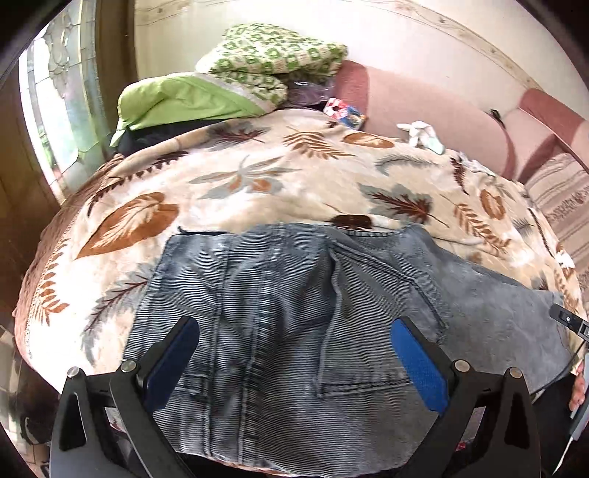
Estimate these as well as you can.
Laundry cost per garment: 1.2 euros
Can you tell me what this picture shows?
A pair of dark grey jeans lies on a cream blanket with a leaf print, with gripper jaws in front and green fabric piled up behind.
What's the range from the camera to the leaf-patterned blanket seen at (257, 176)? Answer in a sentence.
The leaf-patterned blanket seen at (257, 176) is at a depth of 34.1 centimetres.
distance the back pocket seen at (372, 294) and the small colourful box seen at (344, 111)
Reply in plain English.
Straight-line distance, the back pocket seen at (372, 294) to the small colourful box seen at (344, 111): 59.4 centimetres.
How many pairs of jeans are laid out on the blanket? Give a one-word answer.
One
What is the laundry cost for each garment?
1.2 euros
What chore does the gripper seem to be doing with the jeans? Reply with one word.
Folding
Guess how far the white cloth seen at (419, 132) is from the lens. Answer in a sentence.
The camera sees the white cloth seen at (419, 132) at a depth of 54.3 centimetres.
